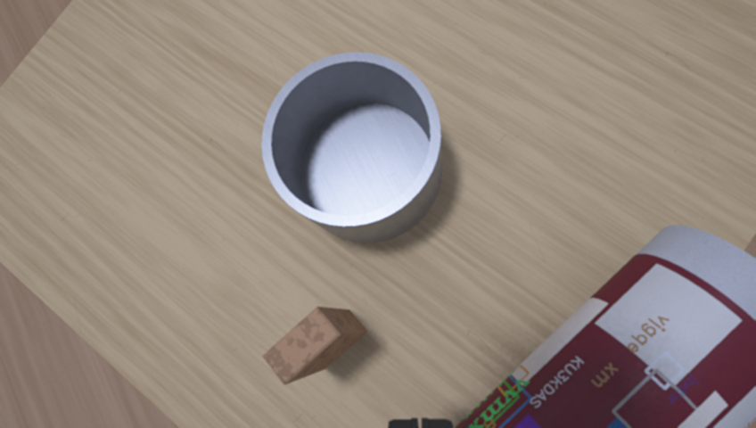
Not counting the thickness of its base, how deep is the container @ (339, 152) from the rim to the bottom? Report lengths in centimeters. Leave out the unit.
4.1
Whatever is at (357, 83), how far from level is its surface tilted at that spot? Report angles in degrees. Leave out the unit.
90
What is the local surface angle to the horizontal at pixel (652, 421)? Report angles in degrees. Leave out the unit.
1
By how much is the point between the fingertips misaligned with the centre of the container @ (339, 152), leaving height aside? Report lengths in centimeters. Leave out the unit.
10.0
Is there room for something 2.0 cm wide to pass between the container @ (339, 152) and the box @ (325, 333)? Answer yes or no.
Yes
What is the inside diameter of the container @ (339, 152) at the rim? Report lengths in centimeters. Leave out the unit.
6.1
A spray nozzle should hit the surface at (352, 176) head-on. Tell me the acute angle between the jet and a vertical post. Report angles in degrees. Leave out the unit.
0
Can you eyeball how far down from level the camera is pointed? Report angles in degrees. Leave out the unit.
76
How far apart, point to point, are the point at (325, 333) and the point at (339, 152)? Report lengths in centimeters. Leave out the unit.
9.6
